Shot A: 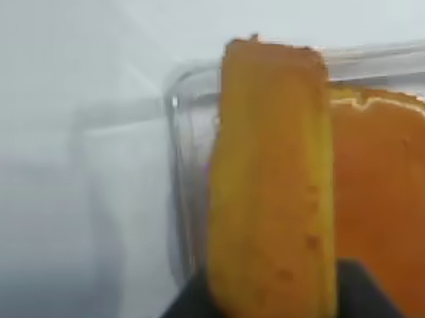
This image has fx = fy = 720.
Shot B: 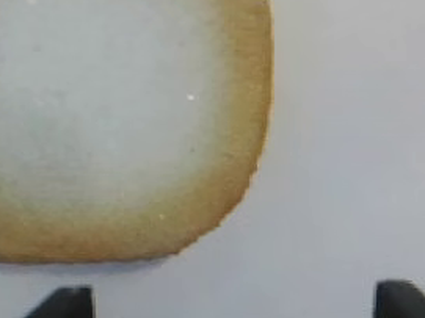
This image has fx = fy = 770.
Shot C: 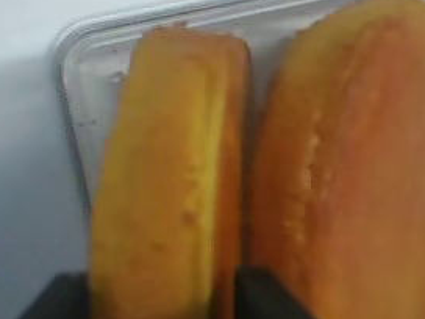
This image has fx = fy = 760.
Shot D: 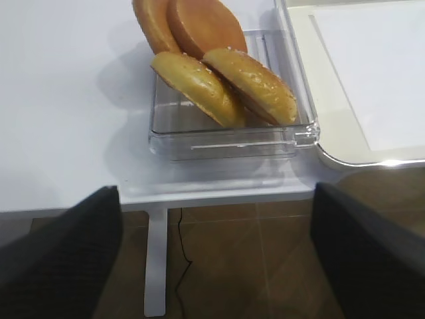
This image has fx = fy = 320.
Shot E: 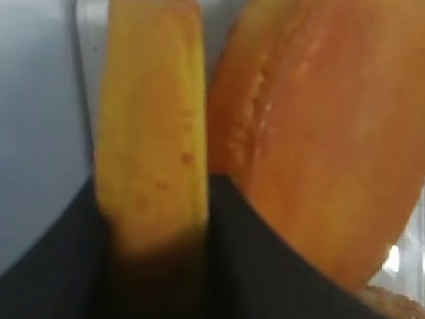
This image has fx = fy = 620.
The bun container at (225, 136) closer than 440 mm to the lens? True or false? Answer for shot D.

true

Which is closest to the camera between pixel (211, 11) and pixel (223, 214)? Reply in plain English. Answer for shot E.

Closer: pixel (223, 214)

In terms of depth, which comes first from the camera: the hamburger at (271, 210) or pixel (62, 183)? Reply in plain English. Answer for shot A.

Looks like the hamburger at (271, 210).

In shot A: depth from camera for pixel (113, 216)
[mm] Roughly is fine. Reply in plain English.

Roughly 262 mm from the viewpoint.

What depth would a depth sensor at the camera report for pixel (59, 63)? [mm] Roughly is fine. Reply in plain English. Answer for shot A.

That's 259 mm.

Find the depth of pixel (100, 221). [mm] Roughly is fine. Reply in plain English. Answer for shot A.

The camera is 262 mm from pixel (100, 221).

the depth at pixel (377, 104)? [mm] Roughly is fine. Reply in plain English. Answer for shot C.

About 136 mm from the camera.

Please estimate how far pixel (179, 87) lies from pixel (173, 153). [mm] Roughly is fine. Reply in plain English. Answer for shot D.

I get 55 mm.

